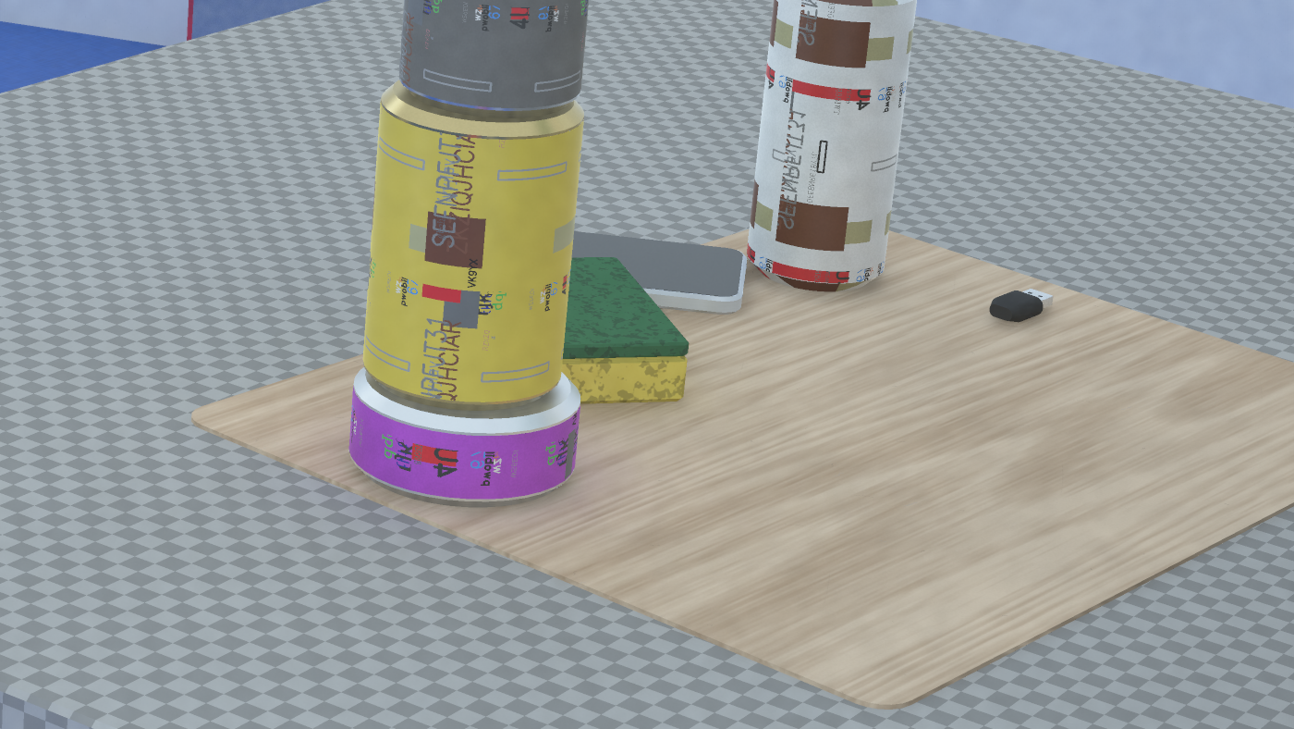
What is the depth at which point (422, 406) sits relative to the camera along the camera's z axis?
1.310 metres

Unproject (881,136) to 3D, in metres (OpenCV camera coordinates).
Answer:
(0.101, -0.099, 1.553)

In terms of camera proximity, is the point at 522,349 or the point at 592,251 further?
the point at 592,251

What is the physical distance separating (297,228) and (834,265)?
0.240 metres

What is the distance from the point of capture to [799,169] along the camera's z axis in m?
1.554

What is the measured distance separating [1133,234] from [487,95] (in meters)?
0.518

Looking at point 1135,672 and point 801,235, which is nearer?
point 1135,672

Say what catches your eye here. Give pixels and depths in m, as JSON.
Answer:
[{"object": "plug", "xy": [1019, 304], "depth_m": 1.559}]

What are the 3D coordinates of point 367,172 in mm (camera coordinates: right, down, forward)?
(-131, -90, 1681)

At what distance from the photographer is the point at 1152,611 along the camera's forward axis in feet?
4.231

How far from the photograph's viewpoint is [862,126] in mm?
1546

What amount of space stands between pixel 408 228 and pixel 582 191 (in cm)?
40.1

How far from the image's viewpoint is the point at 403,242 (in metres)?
1.293

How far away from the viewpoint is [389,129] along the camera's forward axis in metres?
1.288

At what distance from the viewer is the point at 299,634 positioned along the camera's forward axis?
1207mm

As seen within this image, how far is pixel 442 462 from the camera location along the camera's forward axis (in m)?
1.306

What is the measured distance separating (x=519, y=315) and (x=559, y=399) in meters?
0.045

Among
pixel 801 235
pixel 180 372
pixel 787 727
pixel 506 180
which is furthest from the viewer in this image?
pixel 801 235
